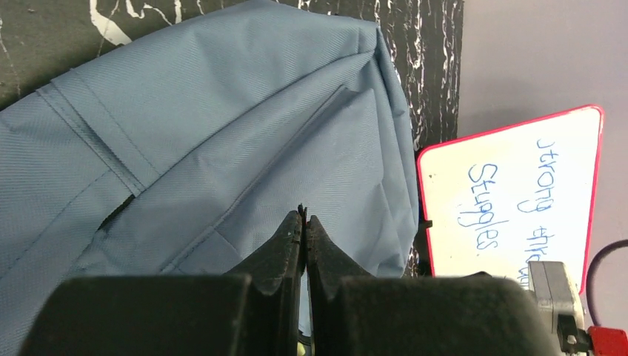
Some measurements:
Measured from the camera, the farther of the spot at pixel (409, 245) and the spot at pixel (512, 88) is the spot at pixel (512, 88).
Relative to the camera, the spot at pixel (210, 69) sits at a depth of 17.7 cm.
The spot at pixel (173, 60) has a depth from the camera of 16.5 cm.
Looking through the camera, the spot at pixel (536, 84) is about 66.3 cm away.
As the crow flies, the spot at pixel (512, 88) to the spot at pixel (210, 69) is 73.2 cm.
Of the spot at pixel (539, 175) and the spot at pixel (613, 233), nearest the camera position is the spot at pixel (539, 175).
